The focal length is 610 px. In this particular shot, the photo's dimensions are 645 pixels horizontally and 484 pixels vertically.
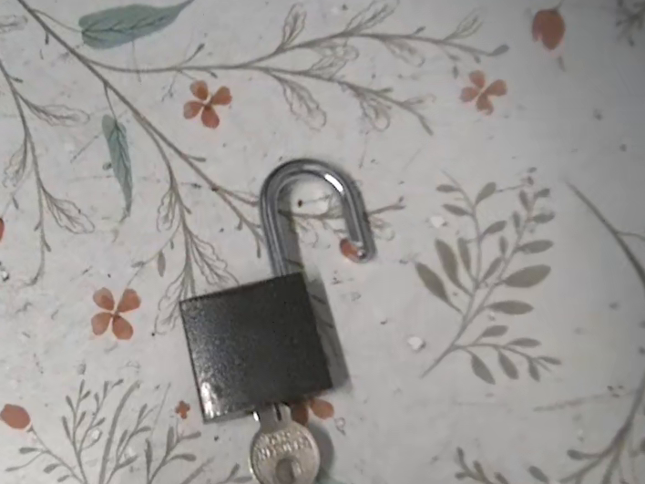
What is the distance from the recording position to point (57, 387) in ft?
0.479

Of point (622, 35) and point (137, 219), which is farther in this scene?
point (622, 35)

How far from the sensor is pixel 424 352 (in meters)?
0.159

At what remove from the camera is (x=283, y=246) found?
16.3cm

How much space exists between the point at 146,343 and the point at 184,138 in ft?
0.185

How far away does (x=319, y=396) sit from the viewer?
152 millimetres

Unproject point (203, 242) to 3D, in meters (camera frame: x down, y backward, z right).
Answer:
(0.001, -0.164, -0.033)

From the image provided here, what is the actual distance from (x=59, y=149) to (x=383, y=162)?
0.298 feet

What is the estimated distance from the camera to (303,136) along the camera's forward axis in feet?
0.583

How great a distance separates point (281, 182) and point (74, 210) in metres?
0.058

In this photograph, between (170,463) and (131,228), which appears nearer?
(170,463)

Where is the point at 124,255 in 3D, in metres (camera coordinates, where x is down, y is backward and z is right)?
(0.003, -0.161, -0.054)

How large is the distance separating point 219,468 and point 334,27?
12.2cm

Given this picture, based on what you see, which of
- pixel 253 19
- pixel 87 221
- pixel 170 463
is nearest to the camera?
pixel 170 463

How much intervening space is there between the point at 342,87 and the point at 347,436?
0.091 meters

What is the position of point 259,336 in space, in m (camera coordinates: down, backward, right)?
(0.021, -0.144, -0.016)

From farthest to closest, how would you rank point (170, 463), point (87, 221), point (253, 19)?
point (253, 19)
point (87, 221)
point (170, 463)

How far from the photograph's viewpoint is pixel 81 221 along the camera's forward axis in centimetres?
16.3

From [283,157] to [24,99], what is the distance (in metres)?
0.078

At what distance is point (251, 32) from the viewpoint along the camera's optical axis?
0.188 meters

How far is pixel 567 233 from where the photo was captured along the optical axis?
0.569ft

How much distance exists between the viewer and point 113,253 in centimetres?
16.1

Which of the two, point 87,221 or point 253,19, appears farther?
point 253,19
